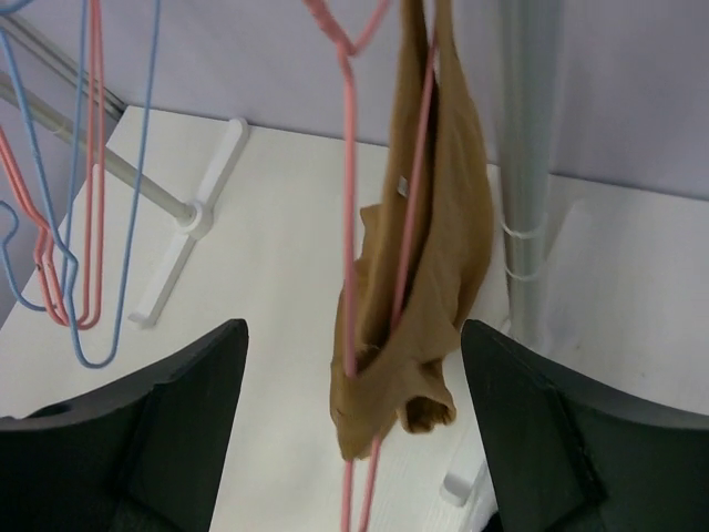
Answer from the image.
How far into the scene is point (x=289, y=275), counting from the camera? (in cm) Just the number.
61.7
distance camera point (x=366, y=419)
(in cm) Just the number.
18.9
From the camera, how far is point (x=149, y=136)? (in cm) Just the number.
80.8
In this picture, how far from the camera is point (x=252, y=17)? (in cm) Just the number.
47.8
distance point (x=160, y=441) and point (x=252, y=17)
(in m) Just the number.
0.512
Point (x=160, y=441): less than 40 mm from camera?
No
